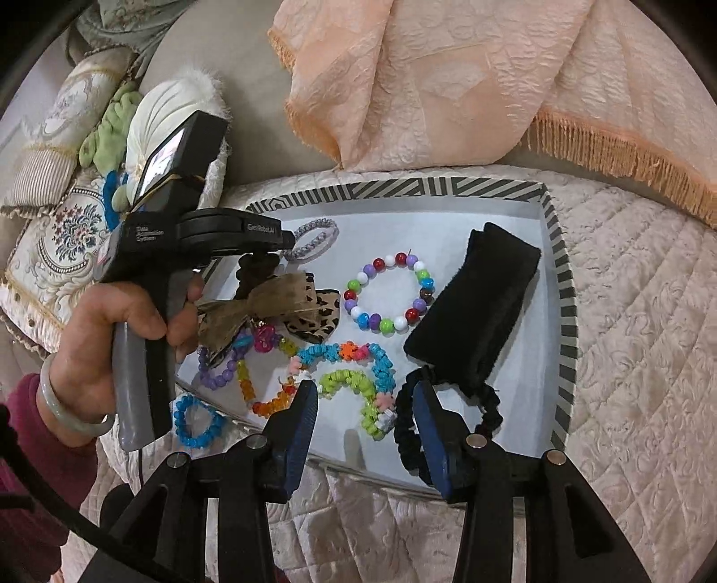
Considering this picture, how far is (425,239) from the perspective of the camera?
0.221 m

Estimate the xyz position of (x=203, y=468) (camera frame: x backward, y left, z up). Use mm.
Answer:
(-64, 47, -45)

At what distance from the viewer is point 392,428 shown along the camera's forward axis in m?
0.151

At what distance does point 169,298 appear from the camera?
13.3 centimetres

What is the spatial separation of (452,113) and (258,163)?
40.0 cm

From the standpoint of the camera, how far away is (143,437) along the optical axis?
0.368 feet

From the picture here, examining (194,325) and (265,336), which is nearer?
(194,325)

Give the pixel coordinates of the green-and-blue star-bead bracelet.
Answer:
[354, 381]

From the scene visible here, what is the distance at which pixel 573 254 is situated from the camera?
16.7cm

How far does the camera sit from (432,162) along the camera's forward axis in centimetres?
27.7

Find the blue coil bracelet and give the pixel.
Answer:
(197, 424)

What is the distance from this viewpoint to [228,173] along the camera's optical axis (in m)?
0.499

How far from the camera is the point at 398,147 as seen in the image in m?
0.287

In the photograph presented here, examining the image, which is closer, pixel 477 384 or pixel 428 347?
pixel 477 384

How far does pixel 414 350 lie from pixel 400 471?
0.071 m

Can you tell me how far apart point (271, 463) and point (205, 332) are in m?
0.179

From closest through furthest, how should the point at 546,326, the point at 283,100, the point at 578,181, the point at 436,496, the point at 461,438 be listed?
the point at 461,438 → the point at 436,496 → the point at 546,326 → the point at 578,181 → the point at 283,100

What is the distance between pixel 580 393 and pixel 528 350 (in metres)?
0.045

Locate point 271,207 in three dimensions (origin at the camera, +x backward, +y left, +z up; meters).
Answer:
(-0.305, 0.108, 0.135)
